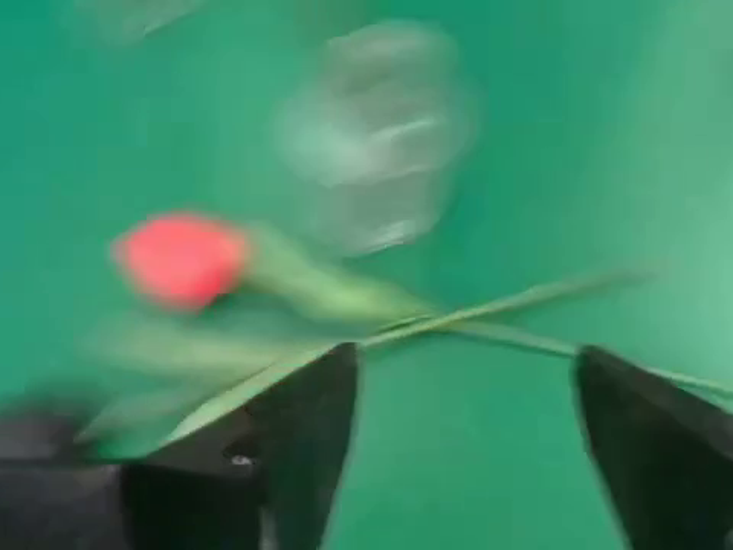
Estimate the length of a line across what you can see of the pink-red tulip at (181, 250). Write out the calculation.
Real size ~ 4.4 cm
Opposite edges: (176, 304), (185, 216)
Size in the image = sqrt((185 - 176)**2 + (304 - 216)**2) = 88 px
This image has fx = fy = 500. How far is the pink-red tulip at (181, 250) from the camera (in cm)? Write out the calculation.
Depth = focal length * real size / size in the image = 500 * 4.4 / 88 = 25.0 cm
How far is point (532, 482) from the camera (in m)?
0.233
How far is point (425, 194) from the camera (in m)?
0.299
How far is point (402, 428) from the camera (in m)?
0.237
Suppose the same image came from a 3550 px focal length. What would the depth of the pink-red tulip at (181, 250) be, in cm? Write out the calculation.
Depth = focal length * real size / size in the image = 3550 * 4.4 / 88 = 177.5 cm
